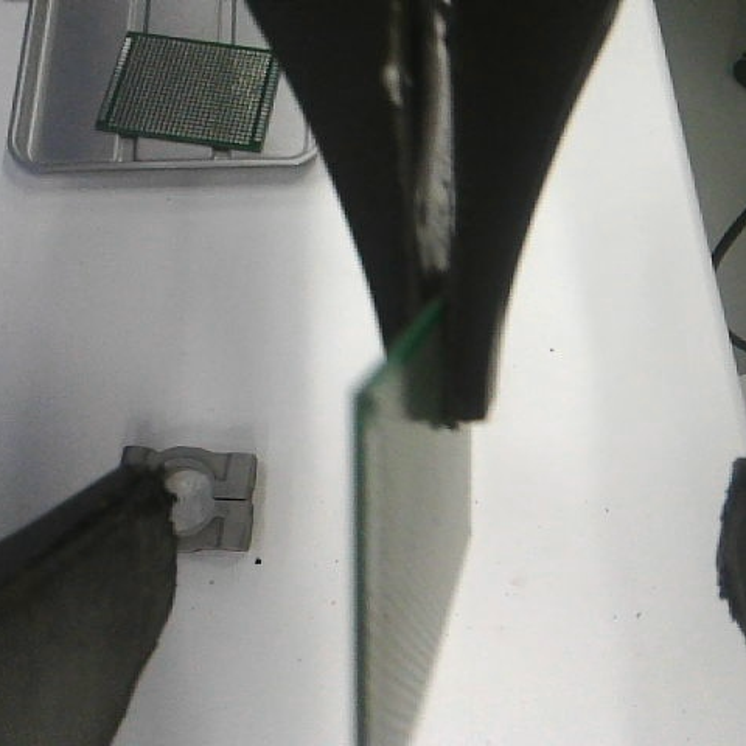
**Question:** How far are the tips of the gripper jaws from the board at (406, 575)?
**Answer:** about 1.2 centimetres

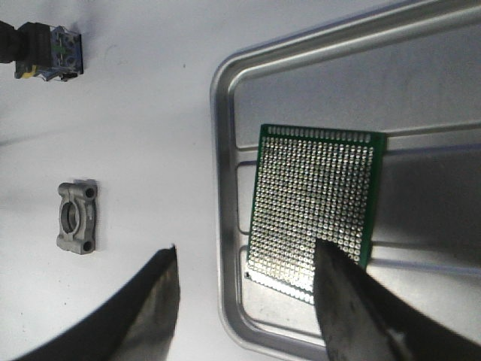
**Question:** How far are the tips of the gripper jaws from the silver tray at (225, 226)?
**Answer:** about 8.8 centimetres

